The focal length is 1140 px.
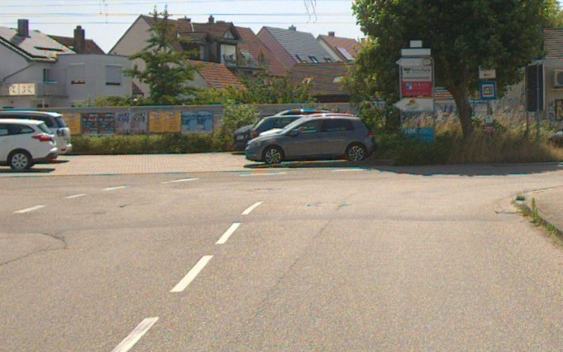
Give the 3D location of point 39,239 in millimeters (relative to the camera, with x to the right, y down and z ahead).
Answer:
(-3578, 881, 17513)

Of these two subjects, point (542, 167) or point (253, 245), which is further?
point (542, 167)

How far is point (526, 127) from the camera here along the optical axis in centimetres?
4265

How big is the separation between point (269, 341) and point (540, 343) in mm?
1899

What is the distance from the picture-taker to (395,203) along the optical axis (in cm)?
2130

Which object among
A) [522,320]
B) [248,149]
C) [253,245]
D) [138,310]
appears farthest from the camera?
[248,149]

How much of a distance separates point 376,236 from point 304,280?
14.1 ft

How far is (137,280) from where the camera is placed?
11.8 meters

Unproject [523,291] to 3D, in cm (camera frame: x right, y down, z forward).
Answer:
(219, 100, 1019)

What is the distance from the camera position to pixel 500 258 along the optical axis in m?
12.8

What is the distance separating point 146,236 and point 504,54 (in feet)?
72.8

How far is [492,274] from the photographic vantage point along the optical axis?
11.3 m

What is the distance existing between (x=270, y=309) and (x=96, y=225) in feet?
32.8

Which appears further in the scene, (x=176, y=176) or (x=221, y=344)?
(x=176, y=176)

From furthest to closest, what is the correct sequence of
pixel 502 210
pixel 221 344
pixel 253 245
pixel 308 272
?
pixel 502 210
pixel 253 245
pixel 308 272
pixel 221 344

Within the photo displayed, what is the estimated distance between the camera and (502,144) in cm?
3734

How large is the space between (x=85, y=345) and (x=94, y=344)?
0.07 meters

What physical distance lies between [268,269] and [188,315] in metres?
2.69

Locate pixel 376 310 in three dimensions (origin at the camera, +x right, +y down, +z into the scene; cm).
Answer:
(78, 105, 940)

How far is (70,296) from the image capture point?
11.0 meters

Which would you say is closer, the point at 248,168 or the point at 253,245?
the point at 253,245

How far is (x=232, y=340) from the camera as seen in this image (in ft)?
26.7

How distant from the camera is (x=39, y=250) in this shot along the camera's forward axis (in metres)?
15.8
